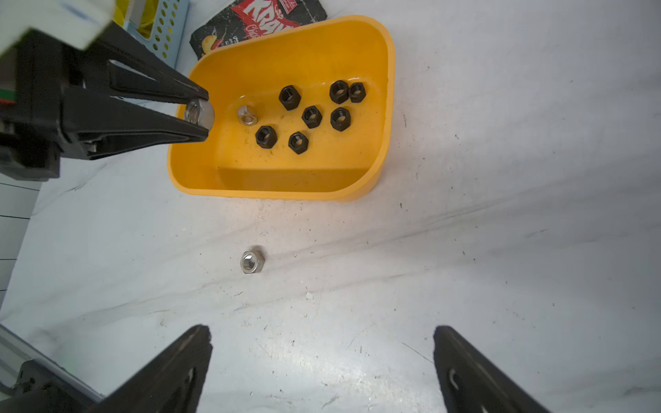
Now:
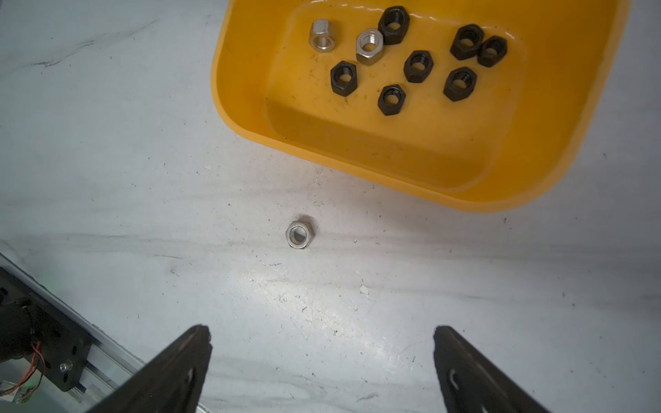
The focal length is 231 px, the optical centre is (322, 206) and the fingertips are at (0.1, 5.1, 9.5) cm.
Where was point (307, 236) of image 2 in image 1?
[256, 261]
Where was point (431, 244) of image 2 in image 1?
[351, 240]
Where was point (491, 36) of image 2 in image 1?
[352, 83]
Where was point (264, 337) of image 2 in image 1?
[236, 365]
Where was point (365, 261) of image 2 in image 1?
[305, 270]
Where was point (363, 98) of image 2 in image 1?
[282, 147]
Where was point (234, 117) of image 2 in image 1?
[186, 184]
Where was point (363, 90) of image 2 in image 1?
[280, 142]
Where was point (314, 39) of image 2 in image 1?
[241, 119]
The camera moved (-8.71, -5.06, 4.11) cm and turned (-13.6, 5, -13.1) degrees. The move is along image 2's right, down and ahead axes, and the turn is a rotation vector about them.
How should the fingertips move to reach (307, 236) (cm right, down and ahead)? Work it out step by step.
In image 1: (256, 261)
Lens distortion: small
Corrected for the turn = (256, 261) rotated by (13.6, -5, 13.1) degrees = (231, 188)
Parallax in x = 231 − 307 = -76 px
Pixels from centre = 231 − 322 = -91 px
Depth = (focal length × move right − pixels from centre × move ahead) ÷ parallax = (231 × (-8.71) − (-91) × 4.11) ÷ (-76) = (-2012.01 − (-374.01)) ÷ (-76) = -1638 ÷ (-76) = 21.6 cm
Right of the camera ≈ -1.4 cm
Down from the camera ≈ 2.6 cm
From the fingertips = (right, down, depth) − fingertips = (-1.4, 2.6, 21.6) − (0.1, 5.1, 9.5) = (-1.5, -2.5, 12.1) cm
Is that point where the fingertips would close? no
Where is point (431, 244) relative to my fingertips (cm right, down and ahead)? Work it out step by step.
In image 1: (351, 240)
Lens distortion: small
Corrected for the turn = (351, 240) rotated by (13.6, -5, 13.1) degrees = (329, 189)
Parallax in x = 329 − 431 = -102 px
Pixels from centre = 329 − 322 = 7 px
Depth = (focal length × move right − pixels from centre × move ahead) ÷ parallax = (231 × (-8.71) − 7 × 4.11) ÷ (-102) = (-2012.01 − 28.77) ÷ (-102) = -2040.78 ÷ (-102) = 20.0 cm
Right of the camera ≈ 9.5 cm
Down from the camera ≈ 3.0 cm
From the fingertips = (right, down, depth) − fingertips = (9.5, 3.0, 20.0) − (0.1, 5.1, 9.5) = (9.4, -2.1, 10.5) cm
Is that point where the fingertips would close? no
